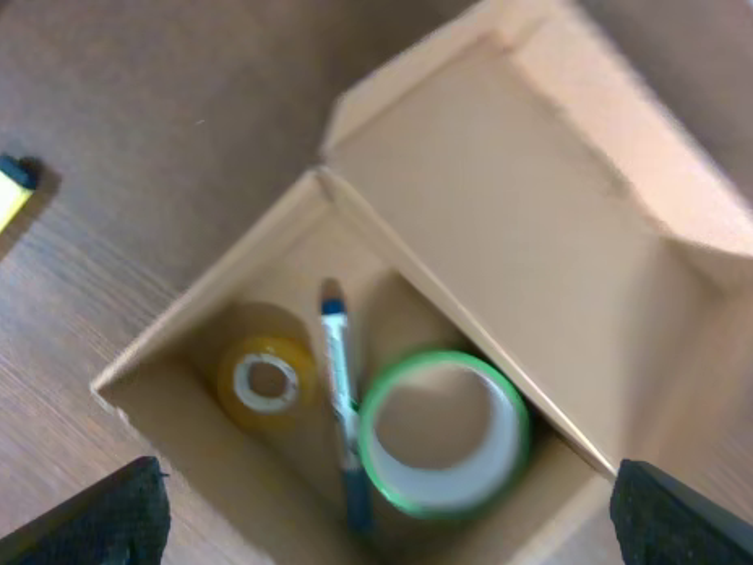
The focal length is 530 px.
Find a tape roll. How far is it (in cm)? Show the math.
Location: (448, 492)
Opposite edges: (443, 351), (443, 517)
Size in the image = 517 - 351 = 166 px
Real size ≈ 9.3 cm
Distance = focal length * real size / size in the image = 530 * 9.3 / 166 = 29.7 cm
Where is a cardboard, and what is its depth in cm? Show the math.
Location: (526, 226)
Opposite edges: (310, 170), (596, 510)
Size in the image = sqrt((596 - 310)^2 + (510 - 170)^2) = 444 px
Real size ≈ 19.8 cm
Distance = focal length * real size / size in the image = 530 * 19.8 / 444 = 23.6 cm
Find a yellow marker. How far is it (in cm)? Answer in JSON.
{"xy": [0, 189], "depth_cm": 29.8}
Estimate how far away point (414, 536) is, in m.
0.331
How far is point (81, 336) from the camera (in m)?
0.317
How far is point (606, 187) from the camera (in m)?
0.291
